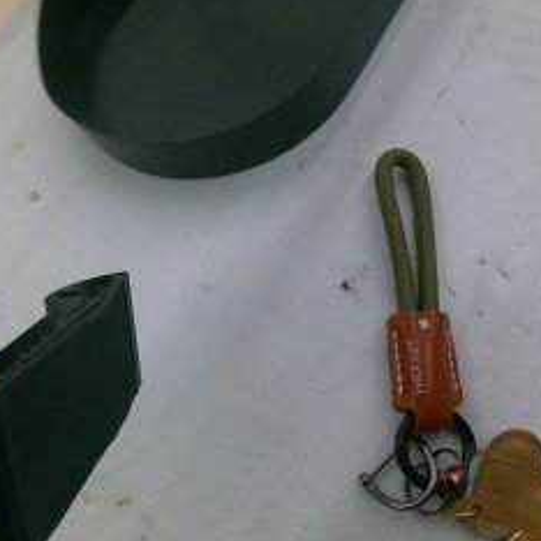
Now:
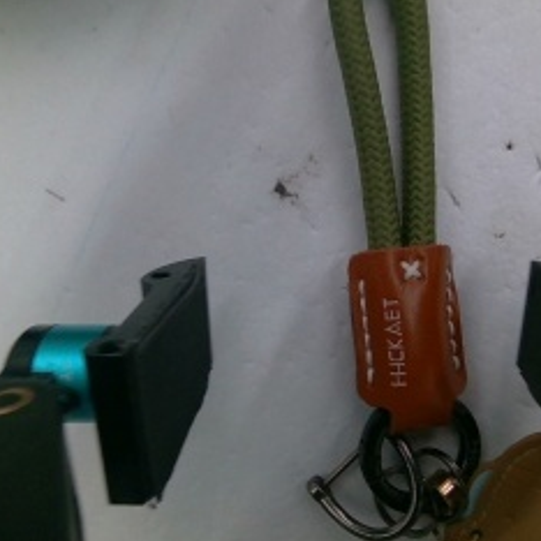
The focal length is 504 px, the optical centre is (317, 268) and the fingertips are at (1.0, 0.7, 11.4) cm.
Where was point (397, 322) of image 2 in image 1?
[416, 353]
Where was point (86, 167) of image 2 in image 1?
[227, 272]
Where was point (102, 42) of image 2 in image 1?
[244, 206]
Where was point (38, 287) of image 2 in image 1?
[186, 343]
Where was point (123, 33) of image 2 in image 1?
[257, 201]
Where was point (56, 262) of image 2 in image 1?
[201, 328]
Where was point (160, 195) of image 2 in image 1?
[271, 288]
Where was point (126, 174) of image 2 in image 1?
[251, 276]
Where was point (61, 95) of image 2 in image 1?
[216, 233]
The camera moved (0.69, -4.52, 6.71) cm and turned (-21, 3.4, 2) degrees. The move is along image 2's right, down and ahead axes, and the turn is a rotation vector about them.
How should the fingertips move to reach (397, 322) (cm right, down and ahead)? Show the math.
Same point in image 1: (416, 353)
Lens distortion: small
With the camera's turn undone = (416, 353) rotated by (21, -3.4, -2) degrees = (385, 163)
Shift in y = 163 - 322 = -159 px
Pixels from centre = 163 - 268 = -105 px
Depth = (focal length * move down - pixels from centre * move ahead) / shift = (504 * (-4.52) - (-105) * 6.71) / (-159) = (-2278.08 - (-704.55)) / (-159) = -1573.53 / (-159) = 9.9 cm
Right of the camera = (x - centre x) * depth / focal length = (397 - 317) * 9.9 / 504 = 1.6 cm
Down from the camera = (y - centre y) * depth / focal length = (322 - 268) * 9.9 / 504 = 1.1 cm
From the fingertips = (right, down, depth) - fingertips = (1.6, 1.1, 9.9) - (1.0, 0.7, 11.4) = (0.6, 0.4, -1.5) cm
Between the fingers? yes
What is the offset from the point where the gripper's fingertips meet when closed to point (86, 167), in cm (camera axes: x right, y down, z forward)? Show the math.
Same point in image 1: (227, 272)
Lens distortion: small
With the camera's turn undone = (227, 272) rotated by (21, -3.4, -2) degrees = (185, 82)
Shift in x = 185 - 86 = 99 px
Pixels from centre = 185 - 317 = -132 px
Depth = (focal length * move right - pixels from centre * move ahead) / shift = (504 * 0.69 - (-132) * 6.71) / 99 = (347.76 - (-885.72)) / 99 = 1233.48 / 99 = 12.5 cm
Right of the camera = (x - centre x) * depth / focal length = (86 - 317) * 12.5 / 504 = -5.7 cm
Down from the camera = (y - centre y) * depth / focal length = (167 - 268) * 12.5 / 504 = -2.5 cm
From the fingertips = (right, down, depth) - fingertips = (-5.7, -2.5, 12.5) - (1.0, 0.7, 11.4) = (-6.7, -3.2, 1.1) cm
Between the fingers? no
